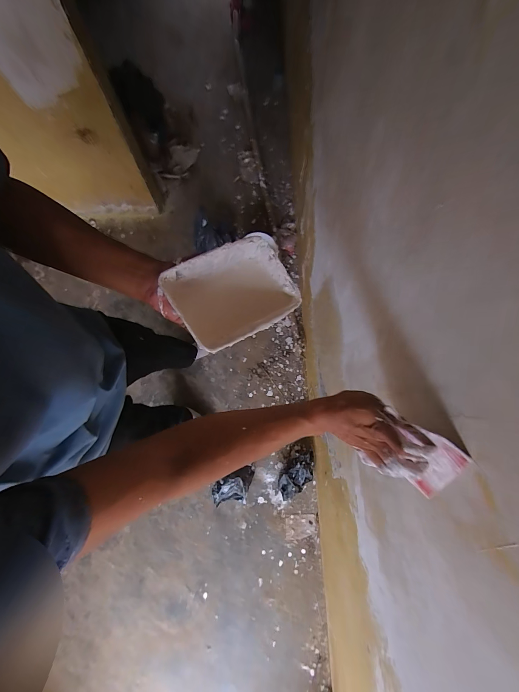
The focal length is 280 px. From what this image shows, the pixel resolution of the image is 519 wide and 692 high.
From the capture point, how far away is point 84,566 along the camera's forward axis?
1.096m

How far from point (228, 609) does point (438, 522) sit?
111.5cm

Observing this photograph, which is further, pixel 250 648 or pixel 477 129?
pixel 250 648

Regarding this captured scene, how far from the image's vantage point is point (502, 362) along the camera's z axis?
266mm

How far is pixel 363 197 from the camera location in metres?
0.578

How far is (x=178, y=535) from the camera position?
1.133 m

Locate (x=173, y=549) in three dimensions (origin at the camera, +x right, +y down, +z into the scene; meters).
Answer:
(-0.349, 0.831, 1.117)

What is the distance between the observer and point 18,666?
38.19 inches

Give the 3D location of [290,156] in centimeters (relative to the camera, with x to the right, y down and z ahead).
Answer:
(15.8, -94.3, 140.4)

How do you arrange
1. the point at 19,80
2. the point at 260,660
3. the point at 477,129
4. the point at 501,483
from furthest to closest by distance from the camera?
the point at 260,660 > the point at 19,80 > the point at 477,129 > the point at 501,483

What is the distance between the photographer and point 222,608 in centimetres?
106.4

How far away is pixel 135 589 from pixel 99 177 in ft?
5.533

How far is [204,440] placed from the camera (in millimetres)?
349

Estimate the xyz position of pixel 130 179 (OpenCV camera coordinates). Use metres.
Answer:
(-0.546, -0.707, 1.215)

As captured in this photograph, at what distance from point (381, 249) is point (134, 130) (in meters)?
1.376

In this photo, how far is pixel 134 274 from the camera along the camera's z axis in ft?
1.248

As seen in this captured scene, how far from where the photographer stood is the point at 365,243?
589 millimetres

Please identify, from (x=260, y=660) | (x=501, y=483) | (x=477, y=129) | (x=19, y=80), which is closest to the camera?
(x=501, y=483)

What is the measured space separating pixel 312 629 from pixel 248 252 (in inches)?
54.93

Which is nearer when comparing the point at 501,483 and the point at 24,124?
the point at 501,483

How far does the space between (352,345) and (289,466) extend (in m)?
0.719

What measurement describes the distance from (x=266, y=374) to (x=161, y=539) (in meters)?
0.816
